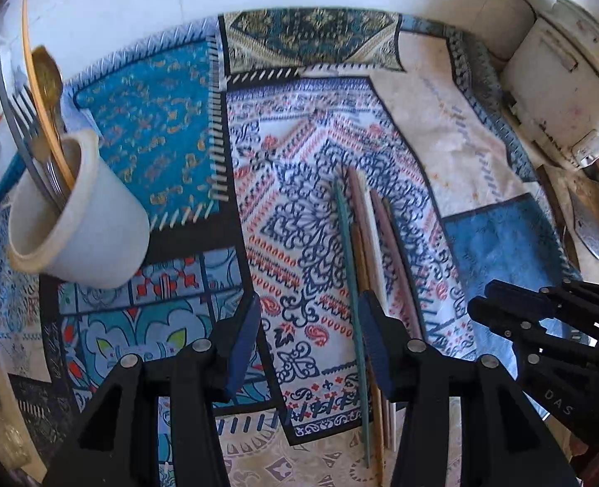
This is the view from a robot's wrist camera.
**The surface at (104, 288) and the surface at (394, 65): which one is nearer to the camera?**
surface at (104, 288)

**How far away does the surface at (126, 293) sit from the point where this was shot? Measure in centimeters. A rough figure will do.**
16

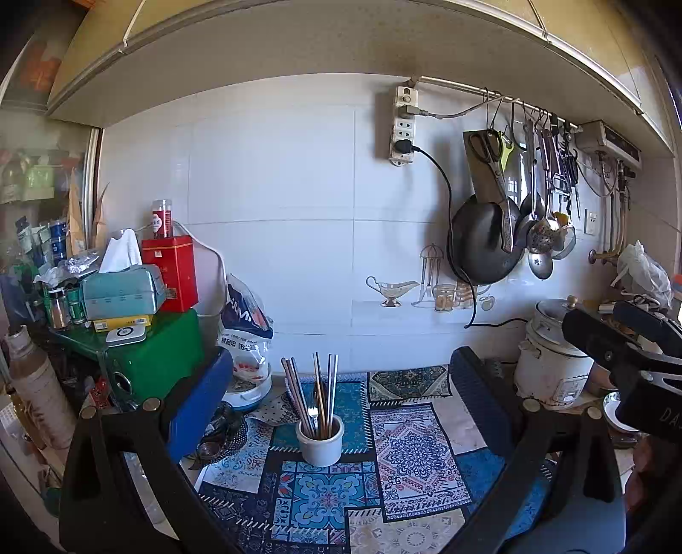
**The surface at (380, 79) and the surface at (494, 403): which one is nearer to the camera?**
surface at (494, 403)

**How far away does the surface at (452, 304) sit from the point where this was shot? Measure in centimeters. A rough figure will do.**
65

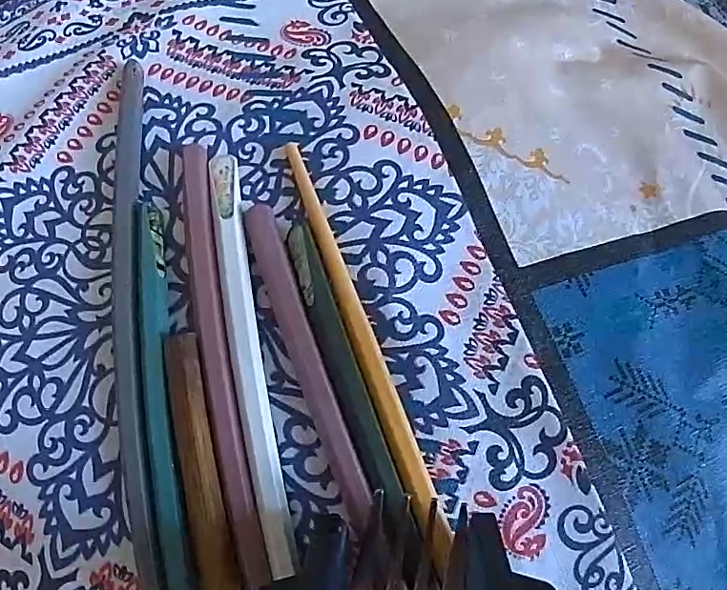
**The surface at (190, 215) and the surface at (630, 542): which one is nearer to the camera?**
surface at (630, 542)

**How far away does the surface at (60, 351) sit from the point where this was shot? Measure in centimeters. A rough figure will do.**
13

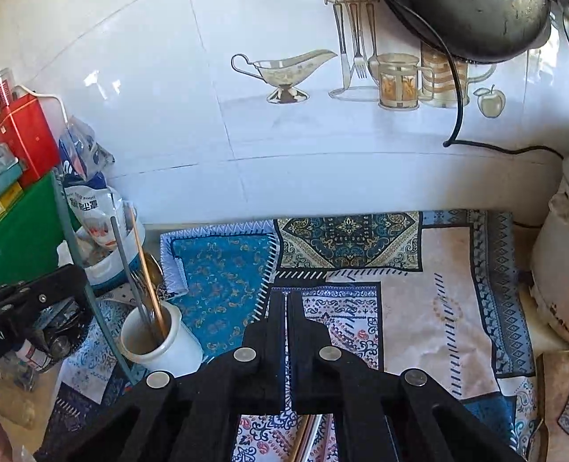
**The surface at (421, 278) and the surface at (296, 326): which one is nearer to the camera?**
surface at (296, 326)

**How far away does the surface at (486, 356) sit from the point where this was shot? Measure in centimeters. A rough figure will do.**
26

